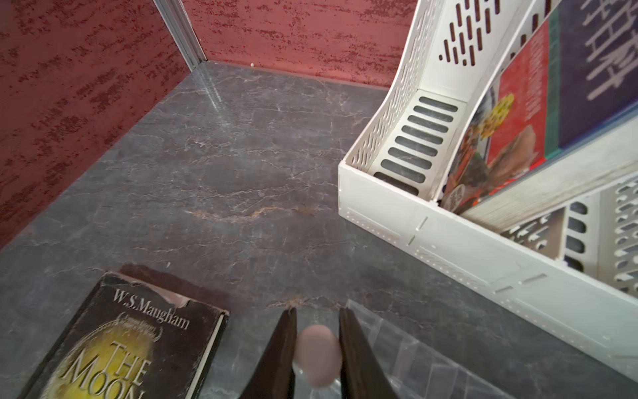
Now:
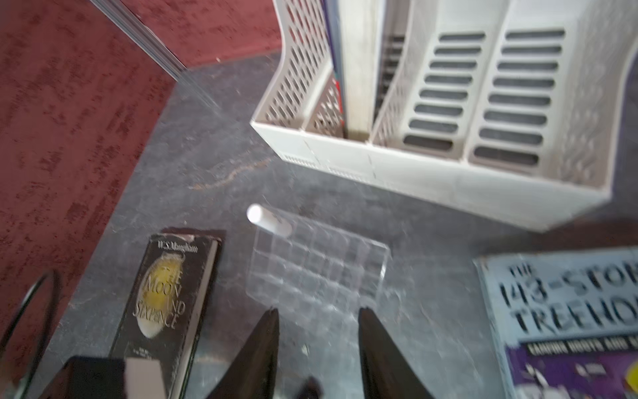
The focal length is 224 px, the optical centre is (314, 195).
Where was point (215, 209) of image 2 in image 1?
[225, 258]
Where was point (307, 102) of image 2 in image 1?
[378, 152]
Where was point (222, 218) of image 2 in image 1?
[234, 276]
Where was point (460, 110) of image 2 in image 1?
[581, 224]
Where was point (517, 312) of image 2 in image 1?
out of view
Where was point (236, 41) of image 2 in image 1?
[284, 54]
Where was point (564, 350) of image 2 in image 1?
out of view
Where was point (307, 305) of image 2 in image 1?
out of view
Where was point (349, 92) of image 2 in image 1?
[536, 177]
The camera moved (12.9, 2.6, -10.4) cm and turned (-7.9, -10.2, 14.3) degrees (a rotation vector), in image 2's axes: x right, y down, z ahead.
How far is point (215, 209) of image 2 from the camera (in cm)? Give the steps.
Same point in image 1: (225, 258)
Lens distortion: small
Without the rotation = (225, 258) rotated by (7.9, 10.2, -14.3) degrees = (283, 237)
Parallax in x = 283 - 215 = 68 px
Pixels from centre = 283 - 314 = -31 px
Depth = (focal length · move right - pixels from centre · move ahead) / parallax = (224 · 12.9 - (-31) · (-10.4)) / 68 = (2889.6 - 322.4) / 68 = 2567.2 / 68 = 37.8 cm
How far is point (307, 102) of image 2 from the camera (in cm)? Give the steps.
Same point in image 1: (378, 152)
Lens distortion: small, but non-square pixels can throw off triangulation
Depth ≈ 37.8 cm
